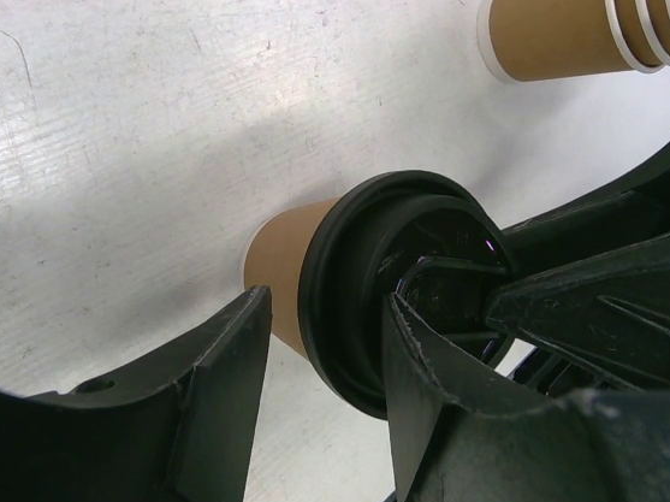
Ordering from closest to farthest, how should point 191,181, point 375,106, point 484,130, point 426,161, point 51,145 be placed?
point 51,145 → point 191,181 → point 375,106 → point 426,161 → point 484,130

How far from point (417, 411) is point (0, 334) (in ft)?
0.567

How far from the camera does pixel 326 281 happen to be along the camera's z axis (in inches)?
5.69

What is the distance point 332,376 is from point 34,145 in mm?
142

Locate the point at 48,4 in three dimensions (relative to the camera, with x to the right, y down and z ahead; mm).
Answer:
(-108, -93, 177)

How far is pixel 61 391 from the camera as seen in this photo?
190 mm

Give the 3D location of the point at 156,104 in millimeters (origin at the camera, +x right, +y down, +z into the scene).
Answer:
(-76, -63, 202)

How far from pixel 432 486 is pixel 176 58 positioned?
0.199m

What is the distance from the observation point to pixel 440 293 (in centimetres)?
15.6

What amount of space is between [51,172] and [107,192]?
0.021 m

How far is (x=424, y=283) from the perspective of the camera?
0.497ft

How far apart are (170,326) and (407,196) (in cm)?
12.3

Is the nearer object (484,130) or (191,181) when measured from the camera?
(191,181)

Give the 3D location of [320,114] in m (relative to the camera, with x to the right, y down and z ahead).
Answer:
(-0.008, -0.071, 0.247)

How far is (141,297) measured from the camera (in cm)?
20.5

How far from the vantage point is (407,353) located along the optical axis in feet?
0.305

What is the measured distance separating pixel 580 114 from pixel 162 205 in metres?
0.340

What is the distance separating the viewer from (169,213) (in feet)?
0.683

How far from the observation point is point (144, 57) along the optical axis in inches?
7.77

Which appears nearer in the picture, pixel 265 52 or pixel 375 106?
pixel 265 52

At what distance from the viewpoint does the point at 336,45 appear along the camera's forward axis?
0.815 feet

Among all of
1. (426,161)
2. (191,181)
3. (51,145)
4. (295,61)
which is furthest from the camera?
(426,161)
